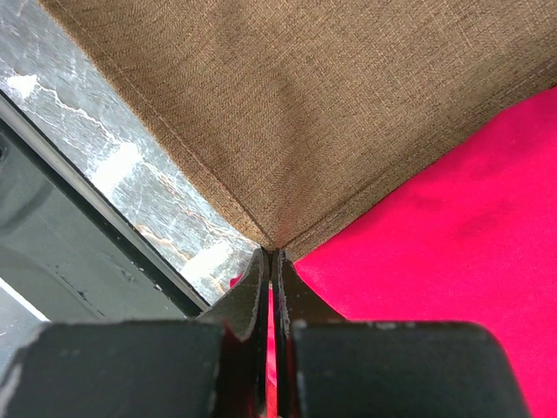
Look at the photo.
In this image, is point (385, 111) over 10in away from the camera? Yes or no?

No.

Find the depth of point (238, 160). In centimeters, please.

14.4

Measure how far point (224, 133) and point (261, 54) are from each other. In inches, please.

1.4

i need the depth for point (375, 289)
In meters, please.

0.168

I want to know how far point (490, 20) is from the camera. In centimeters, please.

12.1

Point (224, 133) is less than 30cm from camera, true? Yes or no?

Yes.

